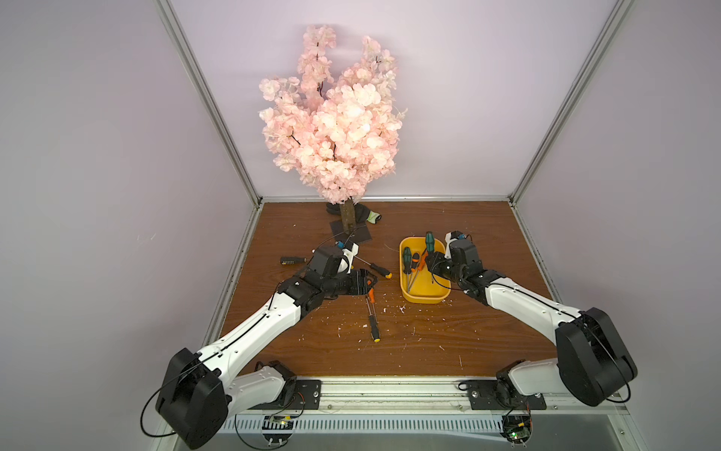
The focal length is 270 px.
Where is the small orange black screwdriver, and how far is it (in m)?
(414, 260), 1.002 m
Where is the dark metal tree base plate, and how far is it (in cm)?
(361, 234), 111.3 cm
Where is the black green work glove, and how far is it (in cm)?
(363, 214), 115.3 cm
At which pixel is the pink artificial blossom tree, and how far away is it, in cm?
(339, 134), 62.6 cm
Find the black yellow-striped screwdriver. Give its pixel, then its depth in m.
(376, 335), 0.832 m
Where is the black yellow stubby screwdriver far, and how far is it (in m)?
(284, 261), 1.004 m
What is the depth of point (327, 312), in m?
0.909
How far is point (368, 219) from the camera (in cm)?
115.0
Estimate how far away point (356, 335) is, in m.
0.857
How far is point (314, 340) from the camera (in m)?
0.848
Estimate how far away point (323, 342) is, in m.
0.845
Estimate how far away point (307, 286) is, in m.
0.594
